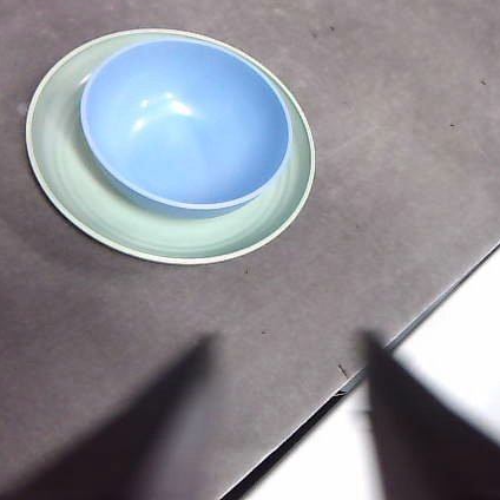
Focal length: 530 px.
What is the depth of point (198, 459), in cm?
9.8
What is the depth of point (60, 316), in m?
0.327
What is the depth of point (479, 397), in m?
0.382
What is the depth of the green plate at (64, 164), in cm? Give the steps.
True span ≈ 20.5 cm
Edges: (27, 146), (313, 146)
Apparent span = 313 − 27 = 286 px
Distance from the camera = focal length × true span ÷ apparent span = 530 × 20.5 ÷ 286 = 38.0 cm
